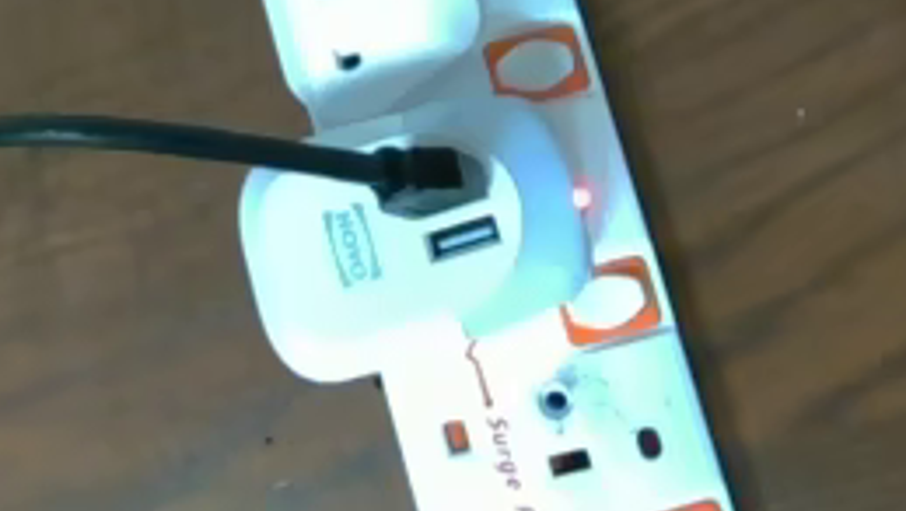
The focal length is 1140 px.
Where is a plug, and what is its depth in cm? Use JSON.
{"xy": [372, 274], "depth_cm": 22.9}
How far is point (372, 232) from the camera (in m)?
0.229
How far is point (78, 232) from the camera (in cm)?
31.1
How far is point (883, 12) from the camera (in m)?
0.267
